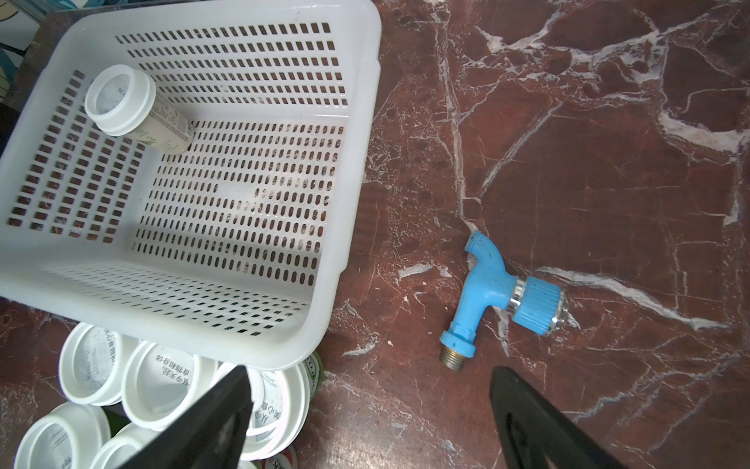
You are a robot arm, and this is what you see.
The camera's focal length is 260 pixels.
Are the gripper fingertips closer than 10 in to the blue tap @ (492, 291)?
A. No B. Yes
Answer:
B
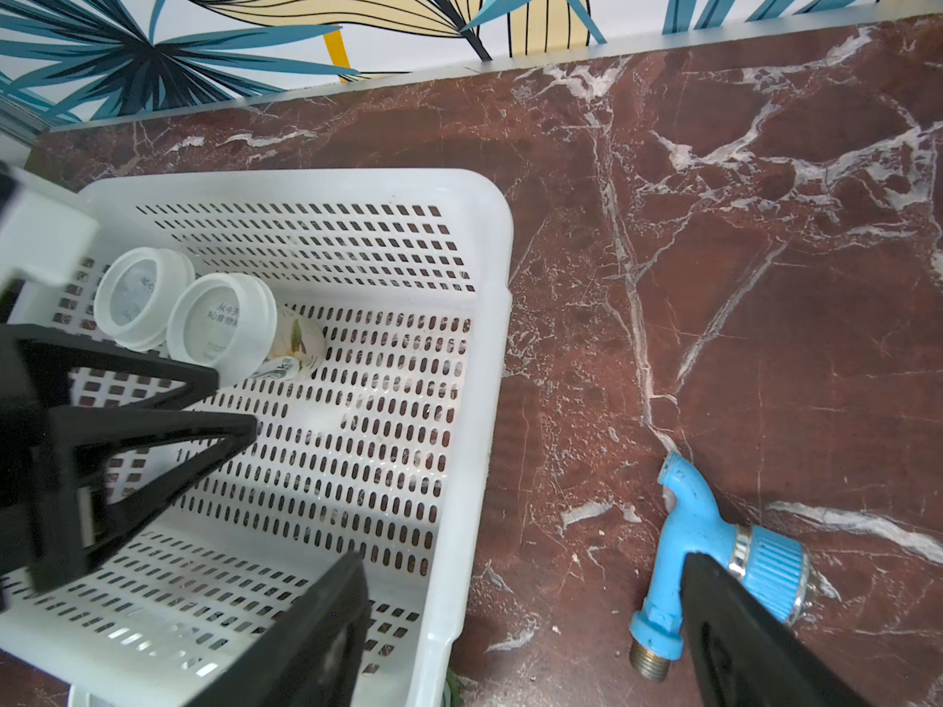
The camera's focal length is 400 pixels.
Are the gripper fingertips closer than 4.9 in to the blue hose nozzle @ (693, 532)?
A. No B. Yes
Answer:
A
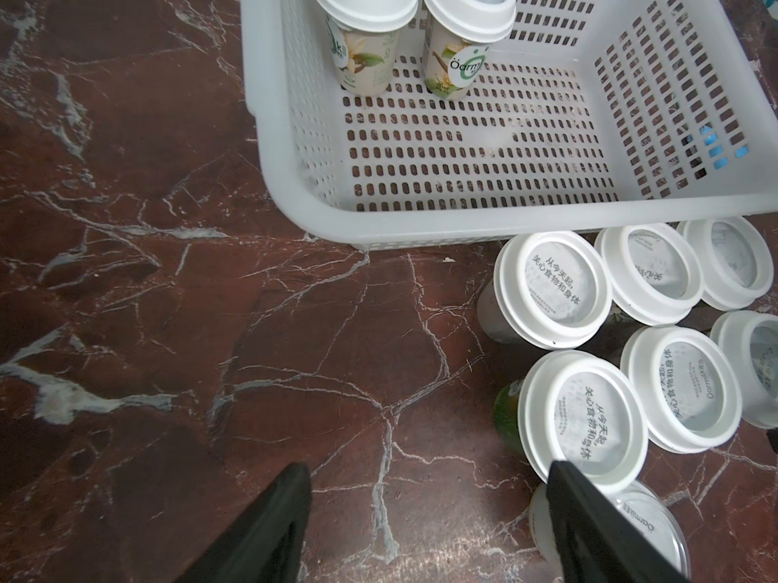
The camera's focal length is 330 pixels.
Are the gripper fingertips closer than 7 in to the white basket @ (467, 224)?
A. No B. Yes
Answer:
B
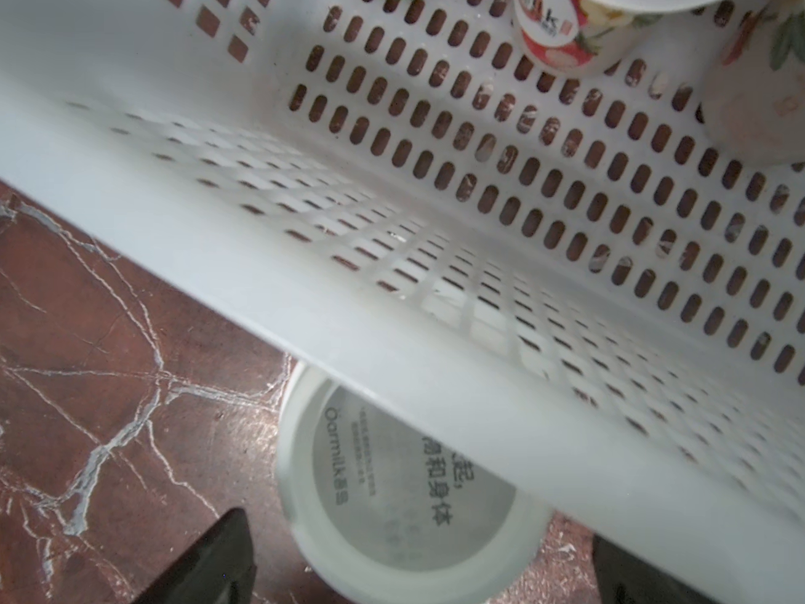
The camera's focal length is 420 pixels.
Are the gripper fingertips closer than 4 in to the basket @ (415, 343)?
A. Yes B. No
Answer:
A
